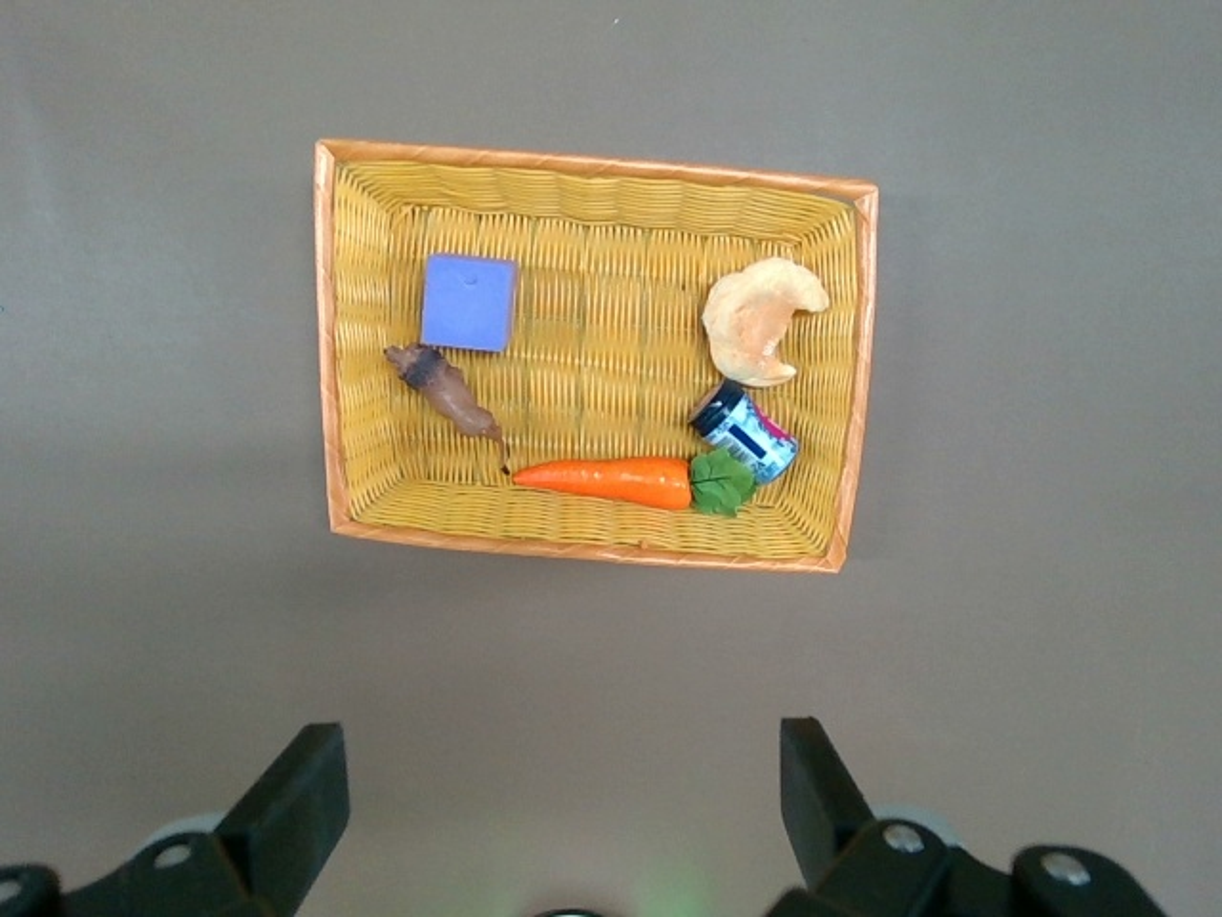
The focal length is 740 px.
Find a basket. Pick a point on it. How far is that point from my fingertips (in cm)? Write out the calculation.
Where the fingertips would meet: at (566, 730), depth: about 16.4 cm
Basket: at (621, 243), depth: about 57.3 cm
Ahead = object depth - fingertip depth = 57.3 - 16.4 = 40.9 cm
Right of the fingertips: about 1.5 cm
Down from the fingertips: about -22.9 cm
Total distance = sqrt(ahead^2 + right^2 + down^2) = sqrt(40.9^2 + 1.5^2 + (-22.9)^2) = 46.9 cm
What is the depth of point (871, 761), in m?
0.650
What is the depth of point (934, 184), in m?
0.572
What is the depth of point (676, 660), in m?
0.634
